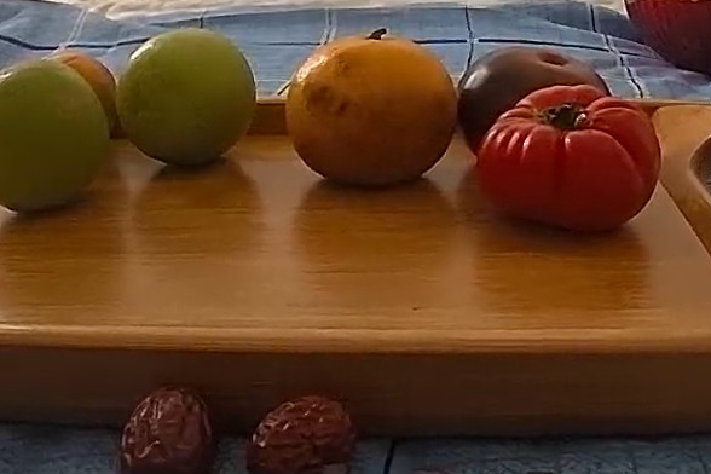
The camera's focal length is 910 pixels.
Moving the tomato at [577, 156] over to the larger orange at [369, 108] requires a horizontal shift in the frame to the left.
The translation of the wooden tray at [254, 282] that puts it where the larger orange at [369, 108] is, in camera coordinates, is 3.1 centimeters right, 6.2 centimeters up and 5.2 centimeters forward.
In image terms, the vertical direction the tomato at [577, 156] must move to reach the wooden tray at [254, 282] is down.
